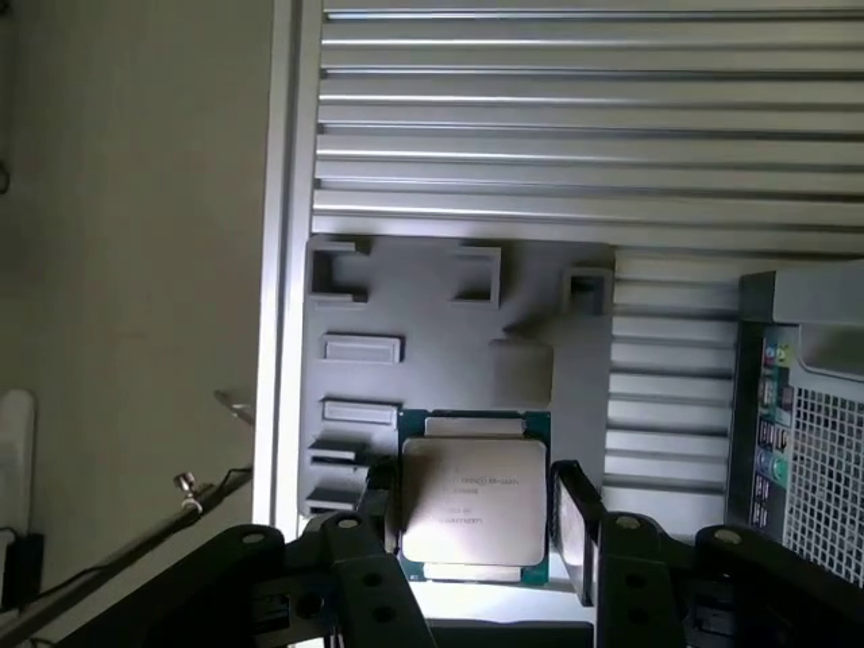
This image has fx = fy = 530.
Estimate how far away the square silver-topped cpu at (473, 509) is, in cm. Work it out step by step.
Physical size ~ 3.2 cm
Opposite edges: (473, 439), (473, 563)
Size in the image = 563 - 439 = 124 px
Depth = focal length * physical size / size in the image = 530 * 3.2 / 124 = 13.7 cm
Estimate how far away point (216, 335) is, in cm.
121.0
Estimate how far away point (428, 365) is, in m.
0.366
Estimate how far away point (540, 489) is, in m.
0.140
